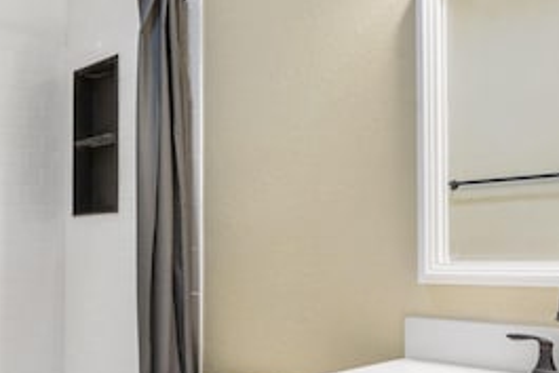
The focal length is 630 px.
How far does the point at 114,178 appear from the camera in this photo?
2405mm

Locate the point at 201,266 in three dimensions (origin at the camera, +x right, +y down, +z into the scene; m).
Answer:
(-0.27, 0.27, 2.10)

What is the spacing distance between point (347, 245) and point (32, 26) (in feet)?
5.22

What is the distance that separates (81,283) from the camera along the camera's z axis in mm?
2447

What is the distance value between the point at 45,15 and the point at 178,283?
131cm

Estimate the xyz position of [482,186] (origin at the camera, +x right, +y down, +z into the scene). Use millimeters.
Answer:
(464, 11, 1621)

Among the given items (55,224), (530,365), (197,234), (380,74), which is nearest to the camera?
(530,365)

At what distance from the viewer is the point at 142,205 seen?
1.99 metres

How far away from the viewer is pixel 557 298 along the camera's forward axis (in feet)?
4.80

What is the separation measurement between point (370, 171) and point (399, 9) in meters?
0.41

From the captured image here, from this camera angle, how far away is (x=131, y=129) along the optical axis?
2370mm

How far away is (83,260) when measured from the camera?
2449 millimetres

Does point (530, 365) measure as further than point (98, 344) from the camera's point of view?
No

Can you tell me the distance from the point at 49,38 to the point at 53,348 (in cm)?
128

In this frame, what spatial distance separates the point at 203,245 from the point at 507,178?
37.3 inches

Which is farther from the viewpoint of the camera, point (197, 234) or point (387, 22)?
point (197, 234)

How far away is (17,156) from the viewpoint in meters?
2.39

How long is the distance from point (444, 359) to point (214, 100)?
108 centimetres

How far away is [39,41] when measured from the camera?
98.8 inches

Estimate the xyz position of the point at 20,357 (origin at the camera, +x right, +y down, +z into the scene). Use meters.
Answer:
(-1.03, 0.68, 2.31)

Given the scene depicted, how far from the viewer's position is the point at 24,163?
241 cm

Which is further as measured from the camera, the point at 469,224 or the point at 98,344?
the point at 98,344

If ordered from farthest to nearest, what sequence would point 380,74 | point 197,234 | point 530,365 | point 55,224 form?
point 55,224, point 197,234, point 380,74, point 530,365
